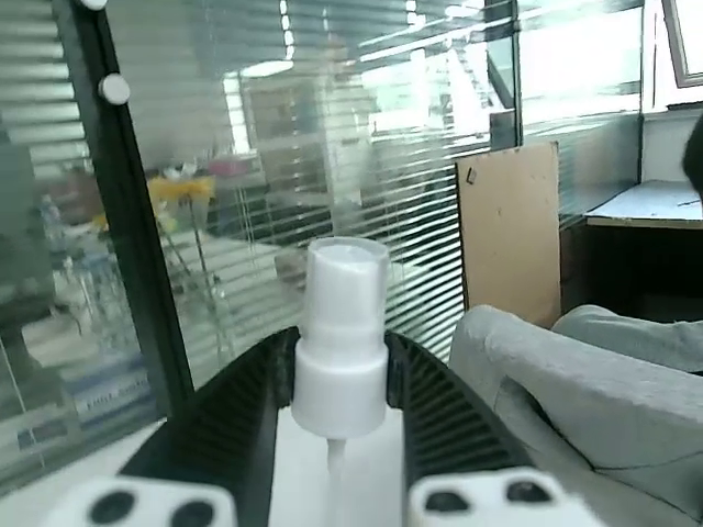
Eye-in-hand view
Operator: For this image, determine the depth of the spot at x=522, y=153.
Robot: About 114.0 cm.
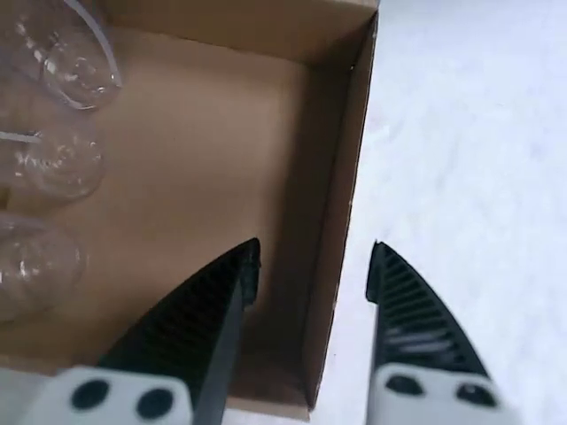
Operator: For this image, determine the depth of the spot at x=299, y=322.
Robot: About 19.1 cm.
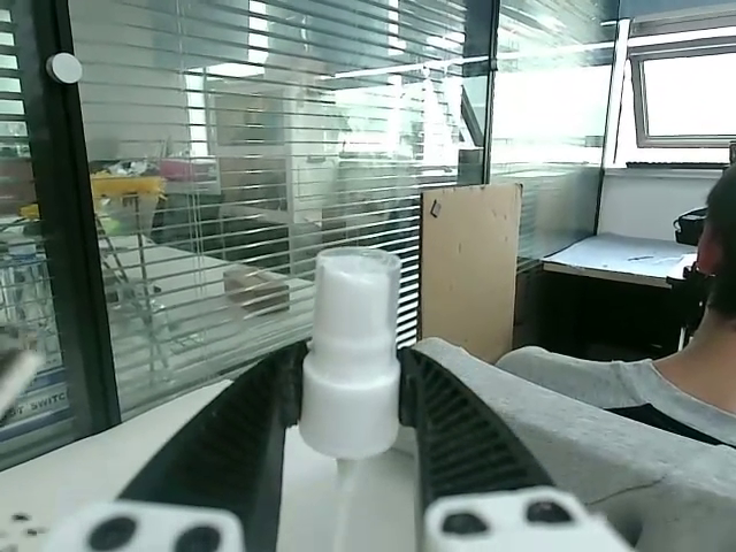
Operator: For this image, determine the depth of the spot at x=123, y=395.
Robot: About 65.7 cm.
